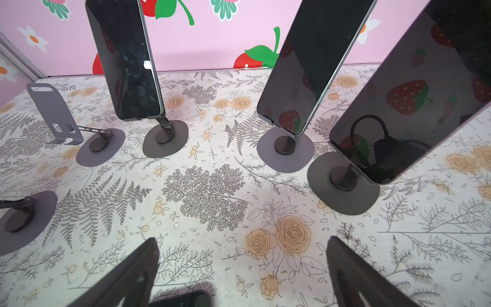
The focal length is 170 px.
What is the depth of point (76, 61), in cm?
51.2
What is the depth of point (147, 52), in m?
0.231
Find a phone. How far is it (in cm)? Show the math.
Position in the image: (116, 20)
Endpoints: (101, 63), (151, 52)
Size in the image = sqrt((151 - 101)^2 + (63 - 52)^2) = 51 px
Actual size ≈ 7.2 cm
Depth = focal length * actual size / size in the image = 170 * 7.2 / 51 = 24.0 cm
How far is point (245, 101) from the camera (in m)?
0.347
